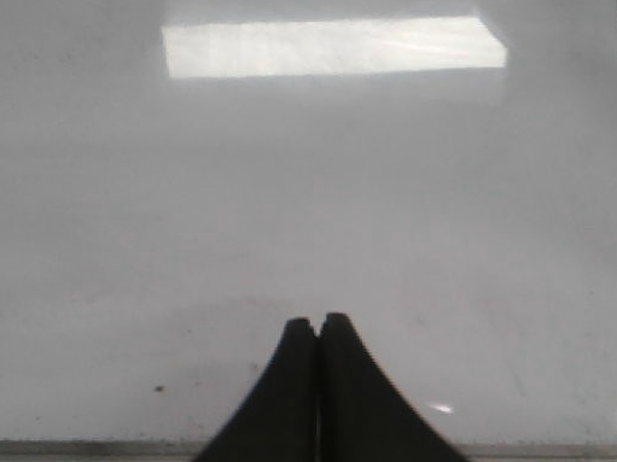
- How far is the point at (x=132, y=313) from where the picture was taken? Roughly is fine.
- about 6 inches
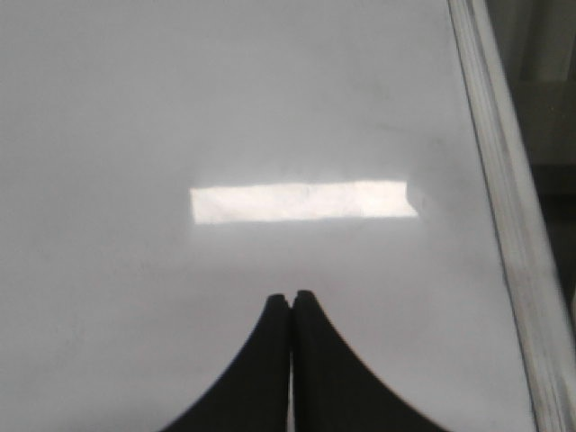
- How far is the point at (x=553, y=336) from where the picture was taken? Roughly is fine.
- about 7 inches
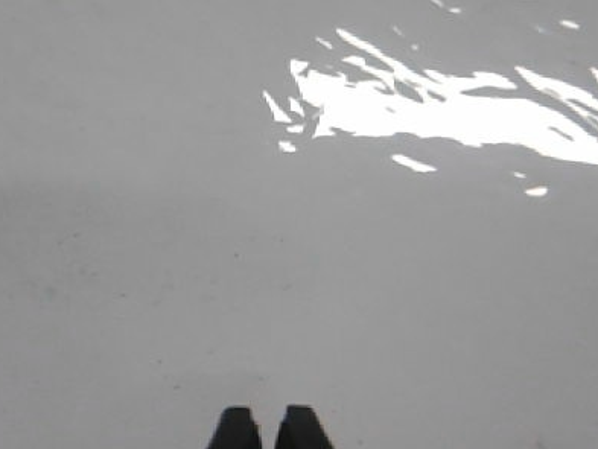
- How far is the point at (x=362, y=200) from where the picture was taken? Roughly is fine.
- about 7 inches
